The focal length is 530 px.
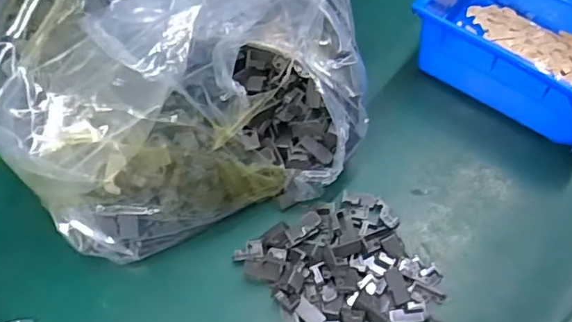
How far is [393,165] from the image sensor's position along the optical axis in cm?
35.7

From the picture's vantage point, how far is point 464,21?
0.394 m

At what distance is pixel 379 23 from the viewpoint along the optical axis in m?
0.407

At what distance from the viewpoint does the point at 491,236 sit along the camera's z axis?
327 millimetres

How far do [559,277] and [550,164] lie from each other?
0.079m

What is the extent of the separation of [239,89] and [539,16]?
256 millimetres

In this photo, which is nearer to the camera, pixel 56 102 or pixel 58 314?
pixel 56 102

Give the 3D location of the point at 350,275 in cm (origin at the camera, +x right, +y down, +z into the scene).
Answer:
(4.0, 6.8, 31.5)

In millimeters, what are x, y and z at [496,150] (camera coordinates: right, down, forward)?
(147, -7, 352)

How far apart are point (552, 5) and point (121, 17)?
296 mm

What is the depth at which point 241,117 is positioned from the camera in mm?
272

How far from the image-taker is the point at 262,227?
346 millimetres

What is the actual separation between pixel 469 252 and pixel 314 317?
0.347 ft

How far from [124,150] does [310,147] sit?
3.89 inches

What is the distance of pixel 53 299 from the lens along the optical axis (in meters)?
0.345

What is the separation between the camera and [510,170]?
0.347 meters

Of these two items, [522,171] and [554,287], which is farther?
[522,171]

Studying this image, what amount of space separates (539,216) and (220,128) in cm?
21.1

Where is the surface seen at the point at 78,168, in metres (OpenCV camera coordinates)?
(-0.102, 0.004, 0.290)

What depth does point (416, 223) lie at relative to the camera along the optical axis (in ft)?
1.107
